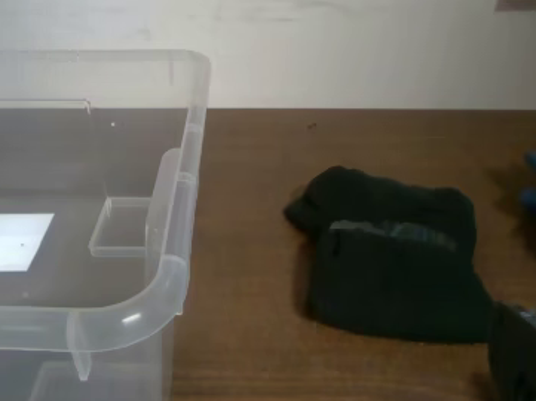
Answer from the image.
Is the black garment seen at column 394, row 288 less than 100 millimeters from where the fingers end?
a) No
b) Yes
a)

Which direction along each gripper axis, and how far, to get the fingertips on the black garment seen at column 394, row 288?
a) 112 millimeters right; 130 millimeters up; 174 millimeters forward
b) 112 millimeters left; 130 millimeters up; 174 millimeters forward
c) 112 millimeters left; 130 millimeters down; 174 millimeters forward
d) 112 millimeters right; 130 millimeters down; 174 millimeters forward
d)

